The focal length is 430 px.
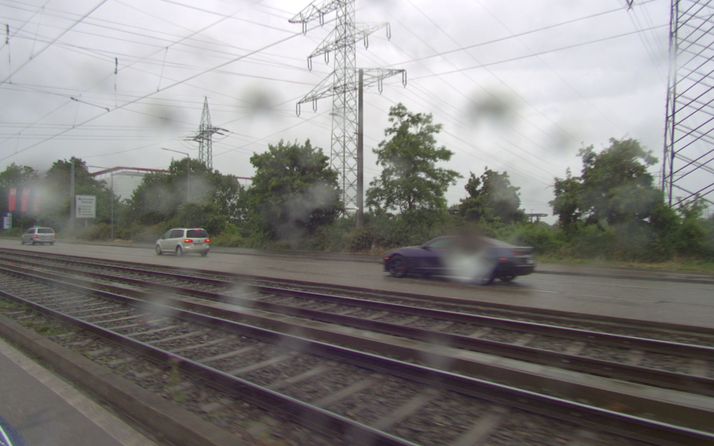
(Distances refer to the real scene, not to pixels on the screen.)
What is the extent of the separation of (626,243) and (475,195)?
758 inches

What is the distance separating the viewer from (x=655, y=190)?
59.7ft

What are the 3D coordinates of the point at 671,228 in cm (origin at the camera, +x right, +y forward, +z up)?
(1364, 1916, -22)

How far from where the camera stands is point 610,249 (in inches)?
781

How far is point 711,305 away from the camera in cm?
933

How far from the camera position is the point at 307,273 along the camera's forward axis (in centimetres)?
1559

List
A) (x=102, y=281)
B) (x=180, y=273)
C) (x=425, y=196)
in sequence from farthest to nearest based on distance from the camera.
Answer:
1. (x=425, y=196)
2. (x=180, y=273)
3. (x=102, y=281)

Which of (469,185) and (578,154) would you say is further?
(469,185)

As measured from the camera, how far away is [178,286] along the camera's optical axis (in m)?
12.5

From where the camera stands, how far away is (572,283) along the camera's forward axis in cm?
1038

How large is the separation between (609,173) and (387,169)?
43.0ft

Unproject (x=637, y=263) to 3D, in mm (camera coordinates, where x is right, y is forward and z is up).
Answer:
(12108, 19062, -1710)

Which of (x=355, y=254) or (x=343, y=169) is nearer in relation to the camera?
(x=355, y=254)

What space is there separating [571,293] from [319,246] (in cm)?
1998

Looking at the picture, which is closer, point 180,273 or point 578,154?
point 180,273

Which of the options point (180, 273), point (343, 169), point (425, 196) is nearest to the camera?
point (180, 273)

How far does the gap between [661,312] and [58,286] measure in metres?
14.3

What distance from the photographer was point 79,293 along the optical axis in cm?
1053

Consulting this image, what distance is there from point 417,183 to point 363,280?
13.6 m

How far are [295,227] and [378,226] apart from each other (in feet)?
23.0

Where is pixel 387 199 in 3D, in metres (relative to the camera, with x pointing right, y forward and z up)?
(2.04, 29.78, 1.58)

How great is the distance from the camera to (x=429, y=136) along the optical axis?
27.4 meters

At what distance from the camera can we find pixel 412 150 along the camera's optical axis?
87.9 ft
